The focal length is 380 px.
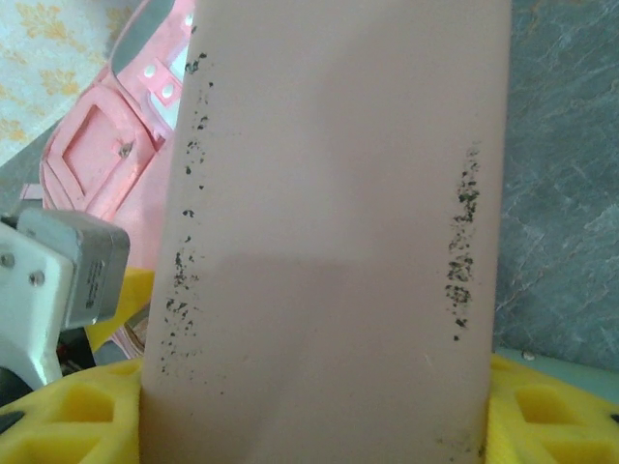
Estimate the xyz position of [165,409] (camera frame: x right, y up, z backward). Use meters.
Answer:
(-0.028, -0.034, -0.071)

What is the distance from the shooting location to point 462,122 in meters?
0.07

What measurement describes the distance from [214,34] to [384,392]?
0.248ft

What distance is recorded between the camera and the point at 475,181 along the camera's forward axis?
6.7 cm

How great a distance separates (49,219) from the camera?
0.14m

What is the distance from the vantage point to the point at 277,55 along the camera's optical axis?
2.92 inches

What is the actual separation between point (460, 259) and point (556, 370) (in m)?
0.18

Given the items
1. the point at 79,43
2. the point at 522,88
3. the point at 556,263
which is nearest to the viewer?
the point at 556,263

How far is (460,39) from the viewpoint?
7.1cm

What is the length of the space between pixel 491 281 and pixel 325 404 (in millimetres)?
36

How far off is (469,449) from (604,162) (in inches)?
8.98

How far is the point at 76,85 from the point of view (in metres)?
0.54

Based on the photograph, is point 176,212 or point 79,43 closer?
point 176,212

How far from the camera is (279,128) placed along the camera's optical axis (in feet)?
0.23

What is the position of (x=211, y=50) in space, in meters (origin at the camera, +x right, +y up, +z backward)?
(-0.020, 0.036, -0.075)

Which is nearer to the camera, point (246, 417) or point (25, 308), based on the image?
point (246, 417)

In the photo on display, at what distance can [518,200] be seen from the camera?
0.24m

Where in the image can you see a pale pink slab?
(329, 242)
